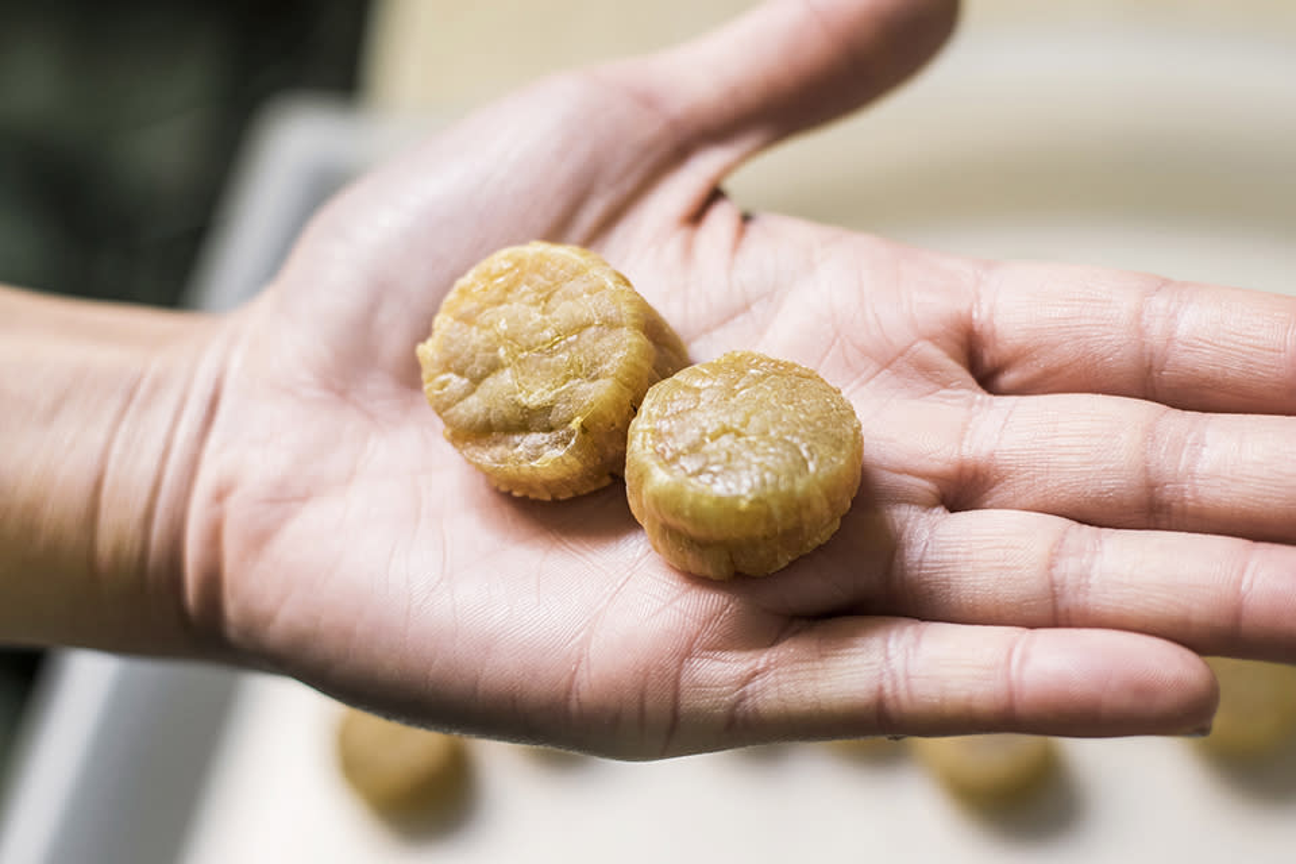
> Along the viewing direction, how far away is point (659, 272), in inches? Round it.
9 in
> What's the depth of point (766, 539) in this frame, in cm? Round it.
19 cm
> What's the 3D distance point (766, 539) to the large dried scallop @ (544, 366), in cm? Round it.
3 cm
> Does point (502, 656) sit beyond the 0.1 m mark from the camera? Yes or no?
yes
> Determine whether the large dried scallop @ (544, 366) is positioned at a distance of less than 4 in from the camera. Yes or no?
no
